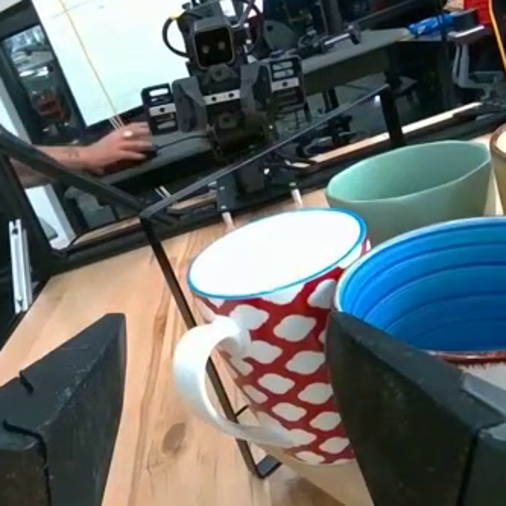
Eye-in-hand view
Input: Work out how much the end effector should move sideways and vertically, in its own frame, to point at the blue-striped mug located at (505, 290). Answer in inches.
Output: 4.3 inches to the right, 0.9 inches down
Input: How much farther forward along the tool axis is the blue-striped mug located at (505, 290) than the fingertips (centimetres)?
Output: 7.2 centimetres
